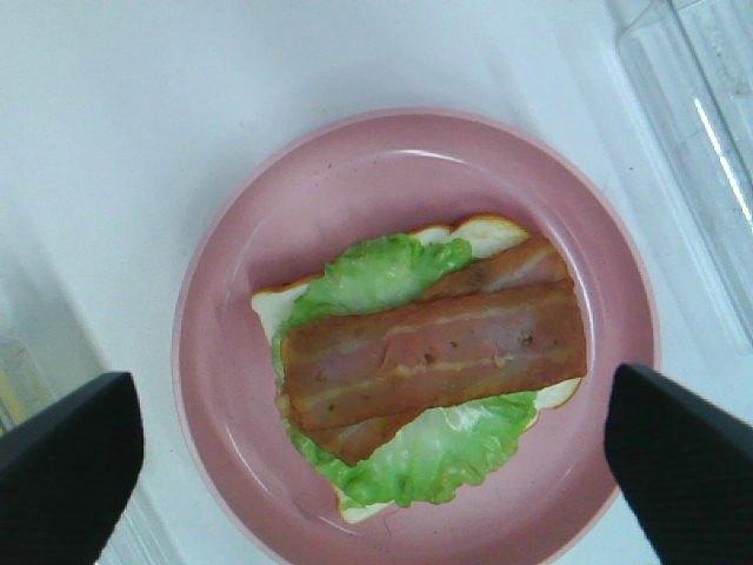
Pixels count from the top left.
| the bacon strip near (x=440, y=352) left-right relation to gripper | right |
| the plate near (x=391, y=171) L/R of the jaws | right |
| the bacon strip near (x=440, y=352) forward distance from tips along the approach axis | 10.9 centimetres |
